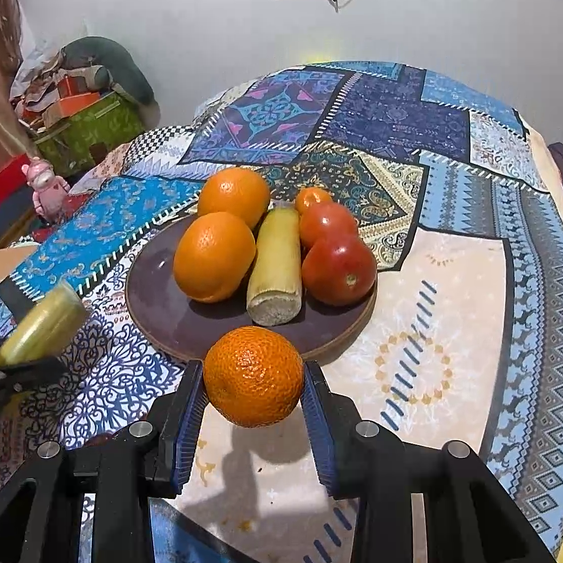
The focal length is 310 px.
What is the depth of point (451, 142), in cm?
31.0
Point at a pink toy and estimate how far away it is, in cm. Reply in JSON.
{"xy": [50, 189], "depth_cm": 79.6}
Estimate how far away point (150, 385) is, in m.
0.188
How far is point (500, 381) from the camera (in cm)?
14.3
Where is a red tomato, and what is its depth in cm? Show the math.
Pixel: (338, 271)
Opposite edges: (302, 270), (376, 270)
Size in the image = 376 - 302 = 74 px
Actual size ~ 4.9 cm
Depth = focal length * actual size / size in the image = 310 * 4.9 / 74 = 20.5 cm
